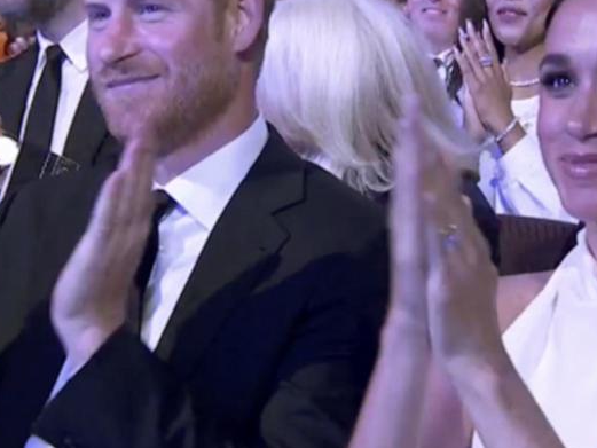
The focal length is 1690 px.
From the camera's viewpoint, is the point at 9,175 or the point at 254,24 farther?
the point at 9,175

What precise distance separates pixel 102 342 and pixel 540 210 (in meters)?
2.00

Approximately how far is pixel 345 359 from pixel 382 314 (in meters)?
0.08

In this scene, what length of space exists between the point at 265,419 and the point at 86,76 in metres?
1.36

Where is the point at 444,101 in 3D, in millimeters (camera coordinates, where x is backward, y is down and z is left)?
(-2783, -203, -241)

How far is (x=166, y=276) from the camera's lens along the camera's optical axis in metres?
2.05

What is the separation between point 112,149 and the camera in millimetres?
2957

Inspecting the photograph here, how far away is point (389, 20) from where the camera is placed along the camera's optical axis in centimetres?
268

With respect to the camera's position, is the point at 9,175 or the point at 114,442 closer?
the point at 114,442

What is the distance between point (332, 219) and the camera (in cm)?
205

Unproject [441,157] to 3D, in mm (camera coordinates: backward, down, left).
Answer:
(-1627, -64, -138)

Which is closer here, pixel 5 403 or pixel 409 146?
pixel 409 146

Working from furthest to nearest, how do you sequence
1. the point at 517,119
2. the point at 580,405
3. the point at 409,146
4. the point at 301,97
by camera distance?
the point at 517,119
the point at 301,97
the point at 580,405
the point at 409,146

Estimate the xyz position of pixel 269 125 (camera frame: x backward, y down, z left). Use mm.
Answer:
(-2195, -128, 37)

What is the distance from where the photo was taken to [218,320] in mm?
1967

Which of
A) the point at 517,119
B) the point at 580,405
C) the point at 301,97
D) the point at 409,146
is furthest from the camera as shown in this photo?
the point at 517,119

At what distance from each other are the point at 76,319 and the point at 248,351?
0.71 feet

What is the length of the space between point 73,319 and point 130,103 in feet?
1.13

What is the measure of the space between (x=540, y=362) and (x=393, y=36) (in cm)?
83

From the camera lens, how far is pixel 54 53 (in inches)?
127

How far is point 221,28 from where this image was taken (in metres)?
2.09

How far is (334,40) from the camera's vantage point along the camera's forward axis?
103 inches

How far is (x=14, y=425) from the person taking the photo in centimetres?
203
